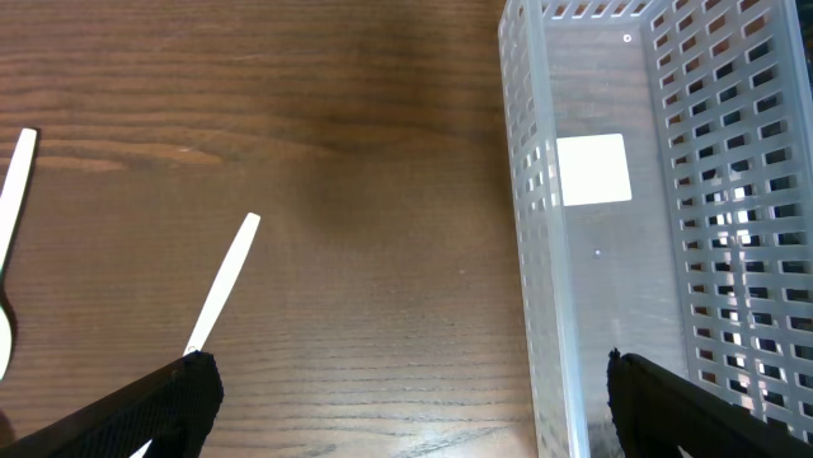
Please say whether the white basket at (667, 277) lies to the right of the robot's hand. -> Yes.
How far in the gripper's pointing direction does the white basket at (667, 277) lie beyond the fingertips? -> 0.160 meters more.
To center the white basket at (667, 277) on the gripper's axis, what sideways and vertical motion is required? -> Shift 0.172 meters right and 0.076 meters down.
